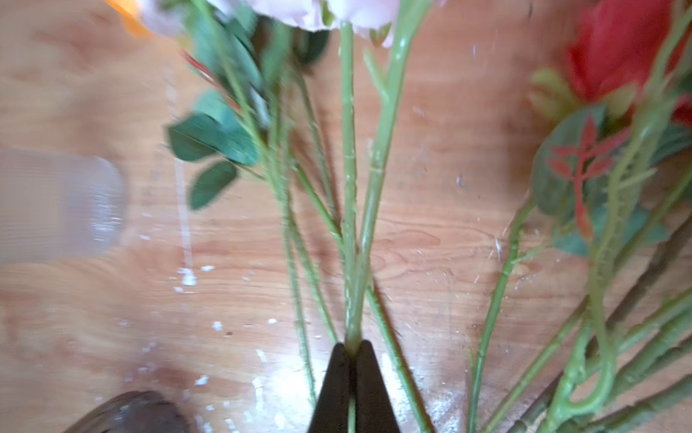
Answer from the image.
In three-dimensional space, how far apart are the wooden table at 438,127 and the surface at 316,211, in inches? Best guess: 3.9in.
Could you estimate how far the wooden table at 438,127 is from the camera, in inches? Looks like 6.8in.
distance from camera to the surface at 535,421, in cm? It's roughly 16.4cm from the lens.
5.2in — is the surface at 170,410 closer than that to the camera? nope
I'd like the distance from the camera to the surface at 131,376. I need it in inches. 10.3in, roughly.
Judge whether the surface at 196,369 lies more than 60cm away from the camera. nope
